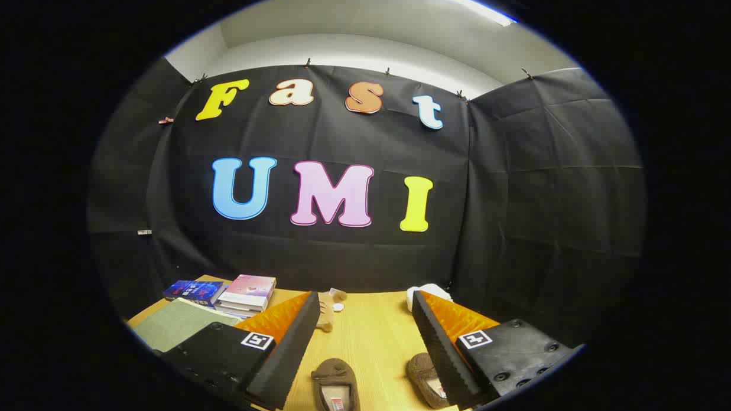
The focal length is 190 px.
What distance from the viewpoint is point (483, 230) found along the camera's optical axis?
2.897ft

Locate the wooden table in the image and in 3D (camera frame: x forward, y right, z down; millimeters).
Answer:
[371,337], at (430, 14, 430)

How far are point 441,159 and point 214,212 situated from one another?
3.902 ft

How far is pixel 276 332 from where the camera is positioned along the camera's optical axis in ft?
0.239

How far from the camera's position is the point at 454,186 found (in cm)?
97.8

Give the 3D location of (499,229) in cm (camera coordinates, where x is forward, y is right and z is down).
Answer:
(79.5, 66.5, 12.8)

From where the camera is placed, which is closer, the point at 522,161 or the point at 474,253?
the point at 522,161

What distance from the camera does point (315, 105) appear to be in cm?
81.5

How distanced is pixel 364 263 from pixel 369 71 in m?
1.224

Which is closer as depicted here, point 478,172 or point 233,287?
point 233,287

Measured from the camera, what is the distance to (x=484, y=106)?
886 millimetres

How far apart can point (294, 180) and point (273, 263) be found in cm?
44.1

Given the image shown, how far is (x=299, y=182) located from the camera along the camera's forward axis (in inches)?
31.72

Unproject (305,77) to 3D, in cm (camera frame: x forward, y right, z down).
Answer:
(80.1, -33.5, -81.8)

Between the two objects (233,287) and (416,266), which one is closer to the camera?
(233,287)

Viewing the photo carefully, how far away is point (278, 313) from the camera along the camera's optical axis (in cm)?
9.6

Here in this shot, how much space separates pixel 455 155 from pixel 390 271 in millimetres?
813

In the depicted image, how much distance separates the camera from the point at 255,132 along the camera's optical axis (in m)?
0.755

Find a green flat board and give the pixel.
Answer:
(175, 325)

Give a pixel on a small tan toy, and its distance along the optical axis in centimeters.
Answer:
[326, 313], 49.6 centimeters
